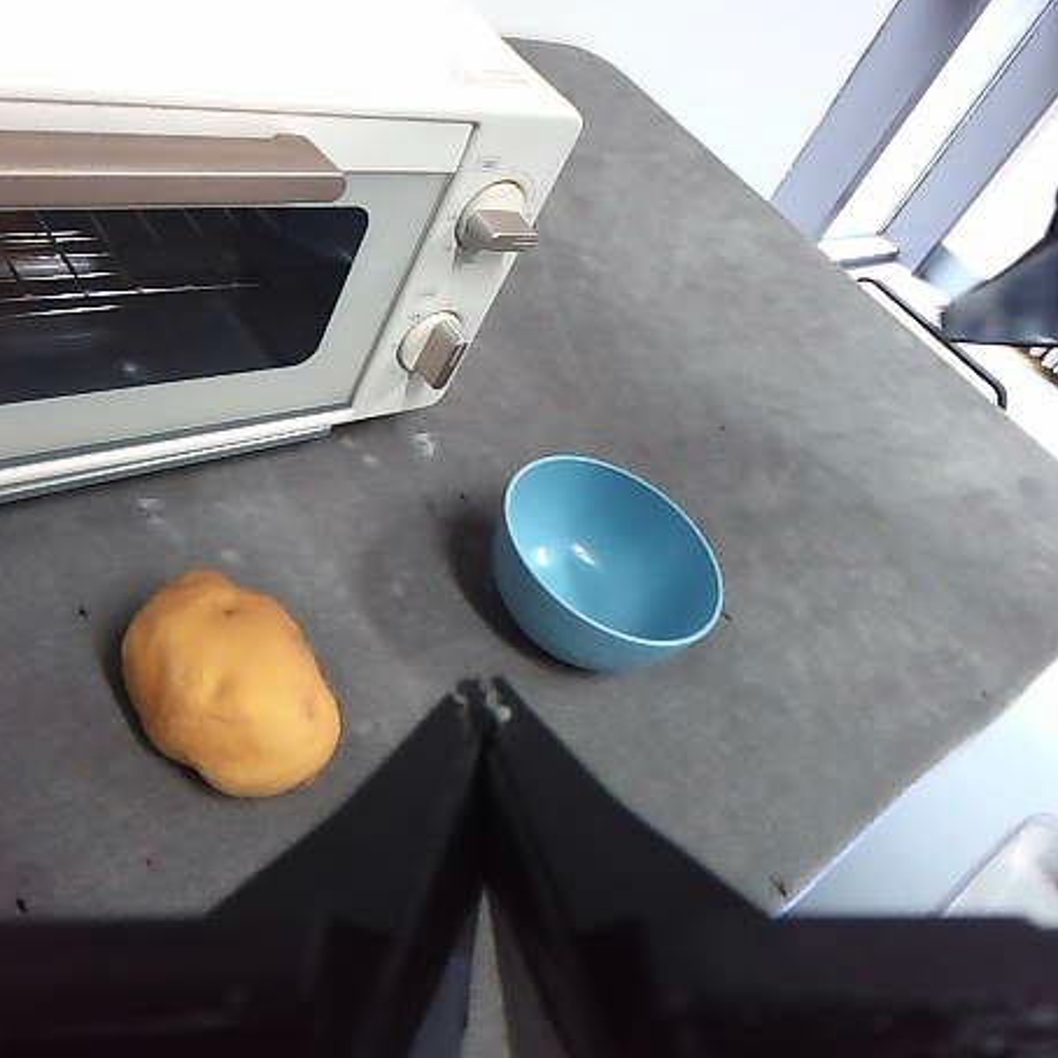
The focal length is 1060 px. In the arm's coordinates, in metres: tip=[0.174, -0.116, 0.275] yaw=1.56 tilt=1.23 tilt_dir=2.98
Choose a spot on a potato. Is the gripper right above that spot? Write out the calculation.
Potato: pixel (227, 681)
Spot straight below the gripper: below the image
Offset right in the image ≈ -0.012 m
Offset up in the image ≈ 0.166 m
Image right, in the arm's axes = (cos(yaw), sin(yaw)) = (cos(1.56), sin(1.56)) = (0.011, 1.000)
Image up, in the arm's axes = (-sin(yaw), cos(yaw)) = (-1.000, 0.011)
Move = offset right × image right + offset up × image up = -0.012 × (0.011, 1.000) + 0.166 × (-1.000, 0.011) = (-0.166, -0.010) m
Target = tip + move = (0.174, -0.116) + (-0.166, -0.010) = (0.008, -0.126) m
Length of the move = √((-0.166)² + (-0.010)²) = 0.166 m
Lined up (within 0.02 m)? 0.166 ≥ 0.02, so no
